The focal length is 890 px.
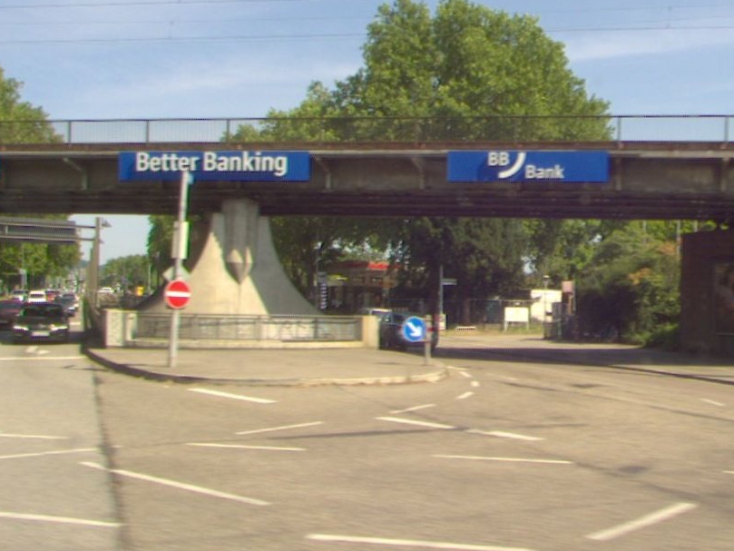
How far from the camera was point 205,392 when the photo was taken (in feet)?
53.4

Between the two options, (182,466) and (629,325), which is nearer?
(182,466)

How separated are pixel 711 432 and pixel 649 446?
195cm

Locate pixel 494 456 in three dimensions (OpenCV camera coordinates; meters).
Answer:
(1.33, 1.81, 9.13)

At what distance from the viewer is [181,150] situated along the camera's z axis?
101 ft

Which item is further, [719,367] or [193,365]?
[719,367]

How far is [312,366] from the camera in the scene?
2021cm

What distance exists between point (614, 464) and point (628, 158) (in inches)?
776

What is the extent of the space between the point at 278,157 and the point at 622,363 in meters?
12.9

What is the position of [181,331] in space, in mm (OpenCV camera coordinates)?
(-5279, 1609, 27277)

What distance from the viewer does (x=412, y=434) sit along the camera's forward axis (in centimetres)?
1094

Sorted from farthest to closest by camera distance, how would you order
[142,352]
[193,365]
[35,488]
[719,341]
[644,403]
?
1. [719,341]
2. [142,352]
3. [193,365]
4. [644,403]
5. [35,488]

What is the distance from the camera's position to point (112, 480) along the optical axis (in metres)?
8.26

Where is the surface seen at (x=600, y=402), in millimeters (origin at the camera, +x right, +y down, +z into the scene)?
(4152, 2171, 15395)

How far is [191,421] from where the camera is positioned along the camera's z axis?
40.0ft

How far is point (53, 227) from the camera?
78.6 meters

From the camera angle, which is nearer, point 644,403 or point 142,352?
point 644,403

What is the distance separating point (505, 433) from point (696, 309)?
81.9ft

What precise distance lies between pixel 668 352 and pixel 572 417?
21.8 meters

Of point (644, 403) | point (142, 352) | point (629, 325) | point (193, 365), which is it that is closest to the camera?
point (644, 403)

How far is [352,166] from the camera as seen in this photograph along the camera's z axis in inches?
1193

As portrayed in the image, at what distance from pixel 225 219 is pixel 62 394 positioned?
15.6 metres

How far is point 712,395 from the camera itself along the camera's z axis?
18135mm
